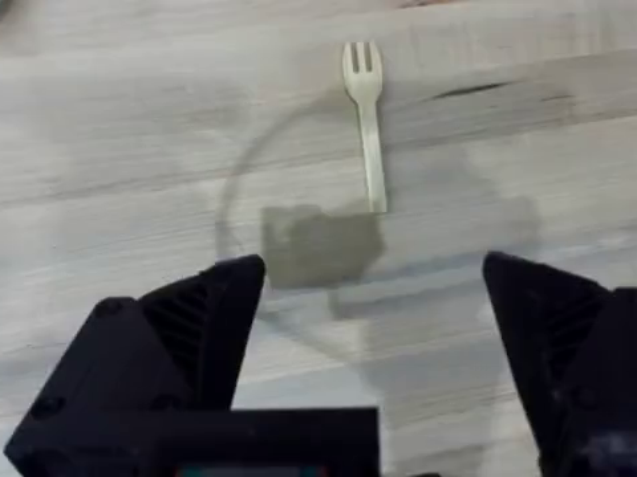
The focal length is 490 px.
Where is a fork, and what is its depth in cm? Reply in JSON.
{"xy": [366, 122], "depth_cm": 32.1}
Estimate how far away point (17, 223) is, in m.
0.309
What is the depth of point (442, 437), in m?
0.364
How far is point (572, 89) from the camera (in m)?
0.336
